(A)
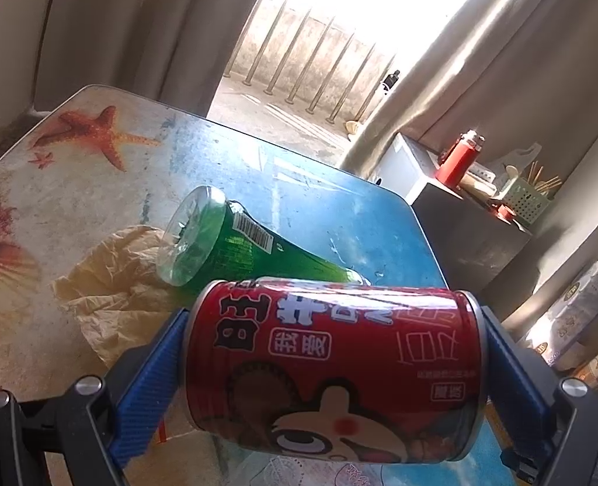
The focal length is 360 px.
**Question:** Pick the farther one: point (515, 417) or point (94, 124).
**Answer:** point (94, 124)

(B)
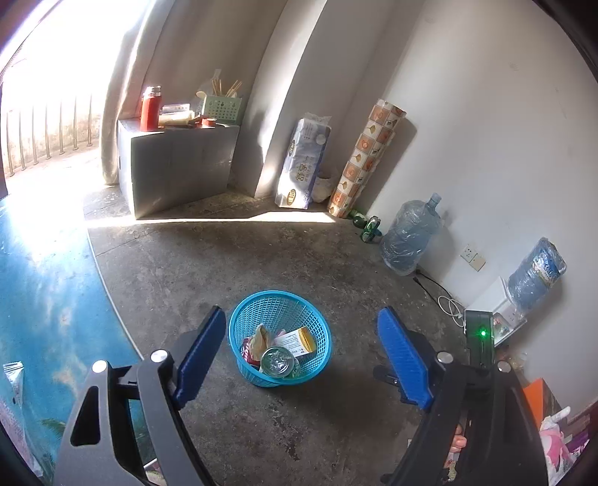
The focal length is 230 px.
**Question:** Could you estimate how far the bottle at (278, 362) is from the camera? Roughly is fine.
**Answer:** 437 mm

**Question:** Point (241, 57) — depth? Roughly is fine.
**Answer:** 853 mm

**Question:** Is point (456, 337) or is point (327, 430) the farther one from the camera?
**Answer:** point (456, 337)

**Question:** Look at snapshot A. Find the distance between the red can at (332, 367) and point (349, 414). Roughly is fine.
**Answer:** 15 mm

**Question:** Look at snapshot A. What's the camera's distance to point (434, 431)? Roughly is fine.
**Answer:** 87 mm

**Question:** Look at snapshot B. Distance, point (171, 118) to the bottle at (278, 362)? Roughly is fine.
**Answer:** 976 mm

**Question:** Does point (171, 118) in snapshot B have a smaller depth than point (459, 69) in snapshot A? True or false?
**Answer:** true

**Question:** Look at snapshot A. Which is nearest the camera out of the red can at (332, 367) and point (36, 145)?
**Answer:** the red can at (332, 367)

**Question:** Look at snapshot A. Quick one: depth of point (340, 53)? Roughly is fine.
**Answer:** 1925 mm

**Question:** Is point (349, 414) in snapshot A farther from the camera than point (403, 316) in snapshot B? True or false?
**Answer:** false

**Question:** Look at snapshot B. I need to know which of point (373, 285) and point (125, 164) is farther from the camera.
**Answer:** point (373, 285)

